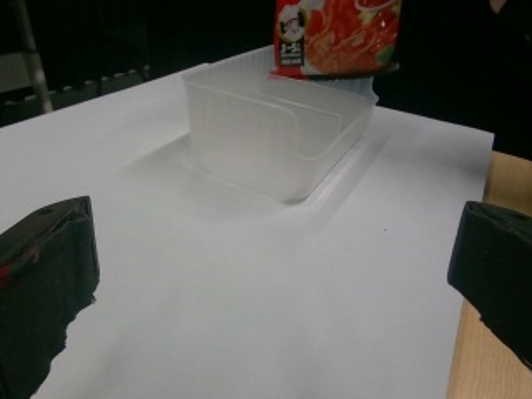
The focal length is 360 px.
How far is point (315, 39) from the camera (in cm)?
42.3
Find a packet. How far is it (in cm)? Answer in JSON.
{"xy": [336, 35], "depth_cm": 41.2}
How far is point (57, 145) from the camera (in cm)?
40.4
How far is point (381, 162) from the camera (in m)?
0.415
